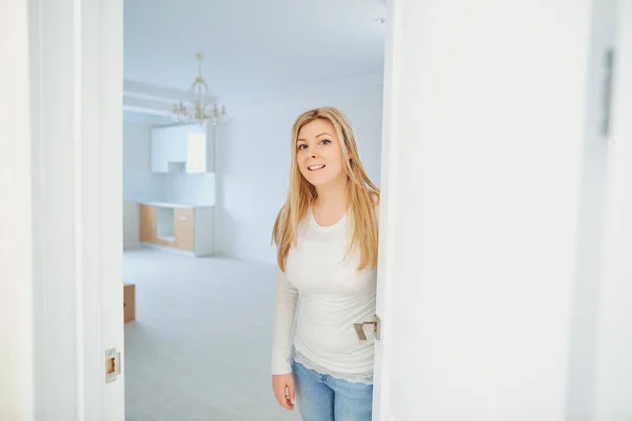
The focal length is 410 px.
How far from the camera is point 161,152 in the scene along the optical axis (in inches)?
313

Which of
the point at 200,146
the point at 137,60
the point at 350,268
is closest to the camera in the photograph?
the point at 350,268

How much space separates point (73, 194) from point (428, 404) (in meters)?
0.78

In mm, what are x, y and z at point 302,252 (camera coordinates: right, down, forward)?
(-40, 127, 1249)

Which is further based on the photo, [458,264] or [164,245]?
[164,245]

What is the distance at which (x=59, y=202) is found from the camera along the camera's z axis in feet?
2.56

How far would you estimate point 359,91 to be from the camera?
5.33m

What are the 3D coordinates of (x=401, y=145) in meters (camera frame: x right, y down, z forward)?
(0.18, -0.13, 0.83)

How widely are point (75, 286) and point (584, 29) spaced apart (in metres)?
0.92

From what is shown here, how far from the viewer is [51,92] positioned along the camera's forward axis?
2.49ft

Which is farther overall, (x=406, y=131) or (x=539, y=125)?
(x=406, y=131)

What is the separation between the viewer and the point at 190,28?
12.5ft

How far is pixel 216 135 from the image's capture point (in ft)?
23.6

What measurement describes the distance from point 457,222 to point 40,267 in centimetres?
76

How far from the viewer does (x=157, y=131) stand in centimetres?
803

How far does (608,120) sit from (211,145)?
712 centimetres

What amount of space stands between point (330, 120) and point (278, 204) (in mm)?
5136

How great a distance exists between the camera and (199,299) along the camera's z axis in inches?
178

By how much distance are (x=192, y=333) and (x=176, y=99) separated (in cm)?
436

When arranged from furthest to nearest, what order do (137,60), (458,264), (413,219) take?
(137,60)
(413,219)
(458,264)

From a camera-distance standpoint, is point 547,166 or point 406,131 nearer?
point 547,166

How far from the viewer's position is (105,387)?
33.7 inches

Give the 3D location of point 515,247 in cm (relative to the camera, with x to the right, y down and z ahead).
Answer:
(27, 5, 55)
